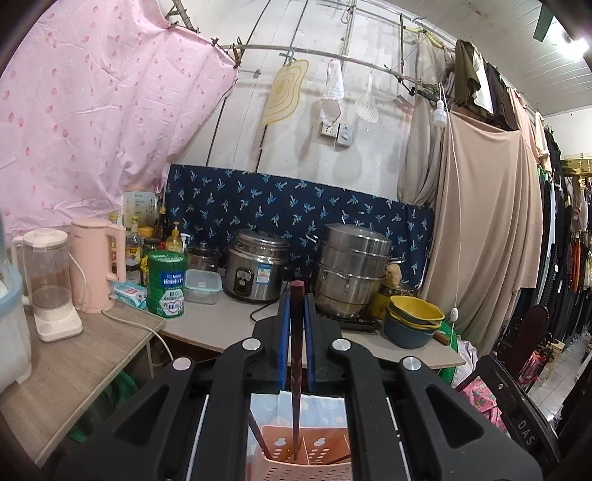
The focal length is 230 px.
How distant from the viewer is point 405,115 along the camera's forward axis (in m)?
1.150

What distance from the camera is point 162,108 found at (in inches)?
29.04

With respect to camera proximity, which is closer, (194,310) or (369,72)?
(194,310)

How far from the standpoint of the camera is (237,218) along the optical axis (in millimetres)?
1082

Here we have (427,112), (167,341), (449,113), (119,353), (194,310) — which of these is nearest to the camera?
(119,353)

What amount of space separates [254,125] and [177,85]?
0.489 metres

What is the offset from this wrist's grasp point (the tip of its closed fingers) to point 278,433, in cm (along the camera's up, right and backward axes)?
(-21.7, -2.4, -8.5)

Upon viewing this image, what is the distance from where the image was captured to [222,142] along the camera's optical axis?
1.117 metres

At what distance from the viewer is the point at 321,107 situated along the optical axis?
36.34 inches

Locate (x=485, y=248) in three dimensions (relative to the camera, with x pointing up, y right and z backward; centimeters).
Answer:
(-4.5, 105.2, -94.8)

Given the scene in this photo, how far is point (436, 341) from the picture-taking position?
0.761 meters

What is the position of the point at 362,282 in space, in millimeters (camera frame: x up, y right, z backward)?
(-146, 226, -752)

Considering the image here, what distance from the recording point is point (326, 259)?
795mm

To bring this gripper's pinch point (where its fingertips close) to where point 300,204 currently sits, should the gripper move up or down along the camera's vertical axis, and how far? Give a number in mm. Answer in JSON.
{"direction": "up", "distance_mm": 203}

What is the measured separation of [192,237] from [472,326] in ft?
5.531

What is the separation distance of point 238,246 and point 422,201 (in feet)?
3.196

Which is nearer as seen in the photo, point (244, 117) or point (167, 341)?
point (167, 341)

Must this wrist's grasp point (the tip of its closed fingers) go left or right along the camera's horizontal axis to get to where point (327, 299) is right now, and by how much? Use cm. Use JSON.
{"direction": "right", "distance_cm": 11.1}

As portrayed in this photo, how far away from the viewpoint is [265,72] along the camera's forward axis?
1.063m

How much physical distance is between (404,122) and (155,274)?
147.7cm

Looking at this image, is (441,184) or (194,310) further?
(441,184)

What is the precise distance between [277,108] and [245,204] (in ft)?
1.578

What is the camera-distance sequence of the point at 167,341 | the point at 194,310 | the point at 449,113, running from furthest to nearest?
the point at 449,113 > the point at 194,310 > the point at 167,341

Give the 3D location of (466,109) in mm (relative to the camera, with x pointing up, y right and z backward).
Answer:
(787, 1024, -910)

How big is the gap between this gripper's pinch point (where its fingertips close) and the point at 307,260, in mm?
1006

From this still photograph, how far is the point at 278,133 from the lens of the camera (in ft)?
3.706

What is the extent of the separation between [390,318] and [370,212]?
0.550 m
